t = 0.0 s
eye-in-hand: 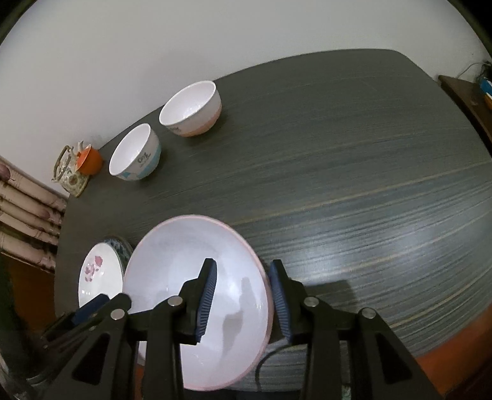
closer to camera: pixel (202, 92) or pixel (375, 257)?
pixel (375, 257)
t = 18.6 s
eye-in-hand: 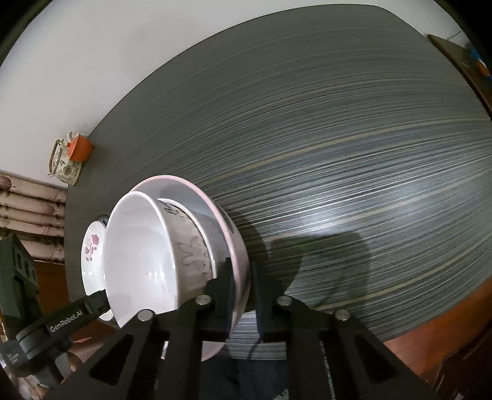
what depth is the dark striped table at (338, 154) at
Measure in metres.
0.155 m
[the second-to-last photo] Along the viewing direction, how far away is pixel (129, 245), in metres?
0.264 m
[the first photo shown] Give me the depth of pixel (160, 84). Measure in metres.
0.417 m
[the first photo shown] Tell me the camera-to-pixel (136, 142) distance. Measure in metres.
0.354 m
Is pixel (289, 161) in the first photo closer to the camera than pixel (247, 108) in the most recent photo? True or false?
false
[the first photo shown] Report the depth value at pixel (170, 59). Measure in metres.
0.361 m
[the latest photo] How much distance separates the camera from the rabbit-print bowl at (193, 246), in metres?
0.097 m
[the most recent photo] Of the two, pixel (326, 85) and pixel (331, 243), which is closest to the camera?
pixel (331, 243)
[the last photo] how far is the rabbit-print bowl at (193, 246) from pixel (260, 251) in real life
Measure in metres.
0.085 m
